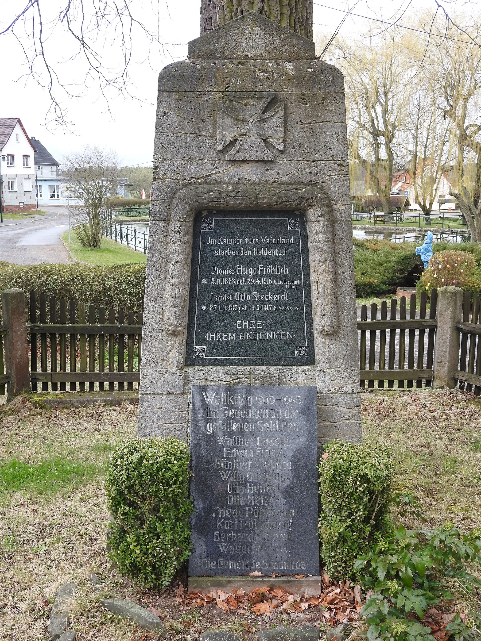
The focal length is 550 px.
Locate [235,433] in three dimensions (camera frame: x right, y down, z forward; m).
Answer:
(-0.03, 0.69, 3.36)

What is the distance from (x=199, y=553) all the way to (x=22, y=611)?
1.04 m

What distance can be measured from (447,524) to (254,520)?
3.65 feet

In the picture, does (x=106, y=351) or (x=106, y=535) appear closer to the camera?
(x=106, y=535)

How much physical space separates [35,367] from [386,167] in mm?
20794

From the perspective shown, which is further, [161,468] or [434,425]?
[434,425]

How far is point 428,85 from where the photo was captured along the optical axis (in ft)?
62.6

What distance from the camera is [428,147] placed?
20.2 m

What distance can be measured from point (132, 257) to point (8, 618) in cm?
1955

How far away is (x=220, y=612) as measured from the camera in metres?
3.05

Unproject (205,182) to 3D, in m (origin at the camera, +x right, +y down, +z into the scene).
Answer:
(-0.22, -0.88, 3.47)

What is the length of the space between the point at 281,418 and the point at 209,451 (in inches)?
19.1

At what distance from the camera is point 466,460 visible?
5.24 meters

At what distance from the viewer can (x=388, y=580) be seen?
9.10 feet

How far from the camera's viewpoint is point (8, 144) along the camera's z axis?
56.0m

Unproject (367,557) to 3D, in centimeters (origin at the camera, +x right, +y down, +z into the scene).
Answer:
(68, 126, 292)

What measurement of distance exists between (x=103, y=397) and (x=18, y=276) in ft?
12.8

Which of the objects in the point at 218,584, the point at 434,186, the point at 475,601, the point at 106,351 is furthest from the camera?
the point at 434,186

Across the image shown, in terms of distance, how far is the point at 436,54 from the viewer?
19188 millimetres

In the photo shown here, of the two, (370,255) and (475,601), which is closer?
(475,601)

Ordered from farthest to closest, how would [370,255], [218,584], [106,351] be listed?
[370,255], [106,351], [218,584]

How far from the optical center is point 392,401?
7133 mm

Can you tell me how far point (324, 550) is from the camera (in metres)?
3.16
